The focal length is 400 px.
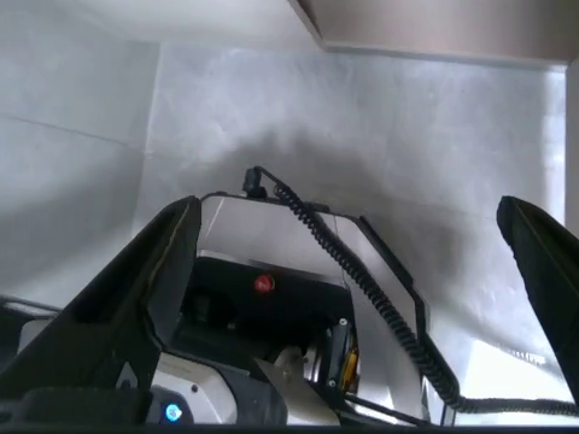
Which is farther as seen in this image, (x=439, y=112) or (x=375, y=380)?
(x=439, y=112)

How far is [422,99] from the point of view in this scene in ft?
2.367

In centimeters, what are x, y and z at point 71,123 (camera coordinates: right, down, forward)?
(-41.1, -17.8, 78.9)

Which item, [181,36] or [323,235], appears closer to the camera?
[323,235]

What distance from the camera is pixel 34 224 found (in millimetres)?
781

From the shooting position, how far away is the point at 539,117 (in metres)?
0.642

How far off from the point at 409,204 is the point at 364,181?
0.097m

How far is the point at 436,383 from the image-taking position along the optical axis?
0.511 meters

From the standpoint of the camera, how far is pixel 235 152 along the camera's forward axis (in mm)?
878

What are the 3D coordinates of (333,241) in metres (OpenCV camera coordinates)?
(0.061, 0.034, 0.539)

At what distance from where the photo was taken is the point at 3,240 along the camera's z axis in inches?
29.06

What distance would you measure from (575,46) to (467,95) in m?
0.193

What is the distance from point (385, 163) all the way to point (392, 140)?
4.6cm

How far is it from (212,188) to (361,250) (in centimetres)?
46.6

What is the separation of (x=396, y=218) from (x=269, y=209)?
28.9cm

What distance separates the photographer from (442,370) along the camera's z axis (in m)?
0.517

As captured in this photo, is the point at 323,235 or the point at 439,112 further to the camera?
the point at 439,112

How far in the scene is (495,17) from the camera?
0.557 m

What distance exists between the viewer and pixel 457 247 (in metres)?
0.703

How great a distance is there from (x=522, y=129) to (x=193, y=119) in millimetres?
674

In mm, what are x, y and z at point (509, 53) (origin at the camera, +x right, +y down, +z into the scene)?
(322, -240, 552)
